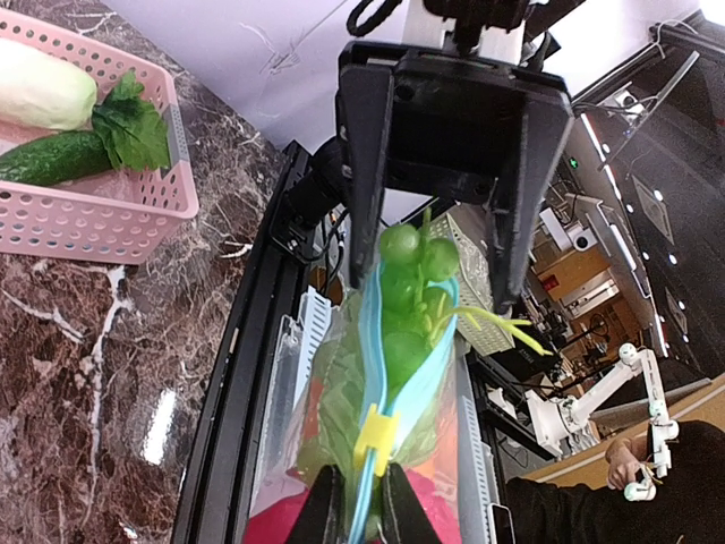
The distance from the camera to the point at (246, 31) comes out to 564 millimetres.
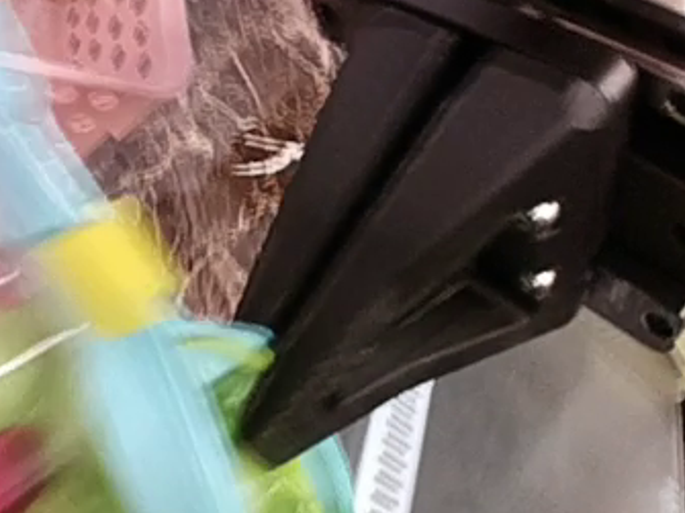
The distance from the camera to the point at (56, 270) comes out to 76 millimetres.
